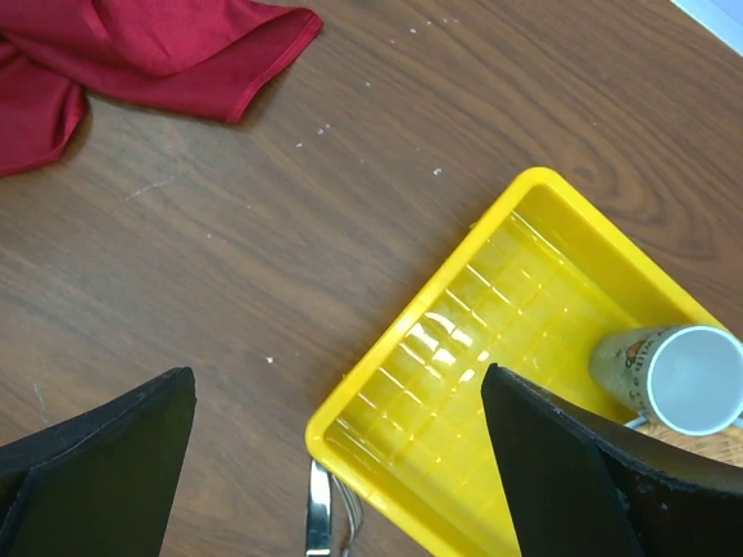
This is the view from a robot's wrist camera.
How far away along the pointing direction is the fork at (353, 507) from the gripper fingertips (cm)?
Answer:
6cm
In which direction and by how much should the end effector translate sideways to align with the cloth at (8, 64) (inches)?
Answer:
10in to the left
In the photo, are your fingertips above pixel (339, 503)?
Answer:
yes
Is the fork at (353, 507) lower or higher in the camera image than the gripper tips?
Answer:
lower
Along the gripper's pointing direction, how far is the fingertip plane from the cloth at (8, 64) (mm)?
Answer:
295mm
